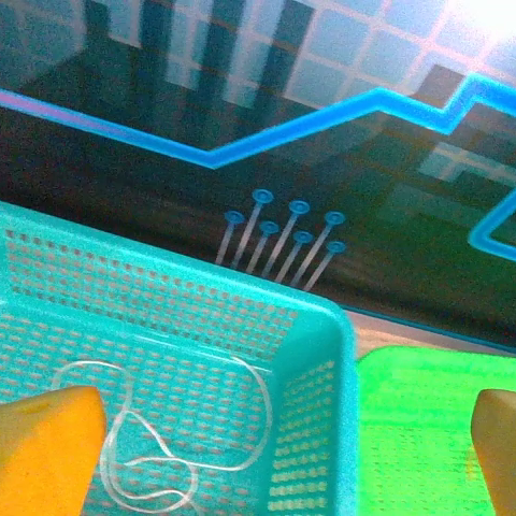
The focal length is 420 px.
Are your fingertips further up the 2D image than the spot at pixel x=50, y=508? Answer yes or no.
Yes.
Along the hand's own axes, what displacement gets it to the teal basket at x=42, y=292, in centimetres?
The fingertips will meet the teal basket at x=42, y=292 after a gripper-frame move of 22.3 cm left, 12.8 cm down and 25.1 cm forward.
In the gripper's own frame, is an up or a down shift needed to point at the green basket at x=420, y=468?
In the end effector's frame, the vertical direction toward the green basket at x=420, y=468 is down.
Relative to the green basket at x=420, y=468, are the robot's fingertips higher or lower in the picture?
The robot's fingertips are higher in the picture.
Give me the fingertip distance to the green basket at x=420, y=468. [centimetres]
Distance from the fingertips to the green basket at x=420, y=468: 39.8 cm.
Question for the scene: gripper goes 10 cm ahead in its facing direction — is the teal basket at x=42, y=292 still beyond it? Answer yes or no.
yes
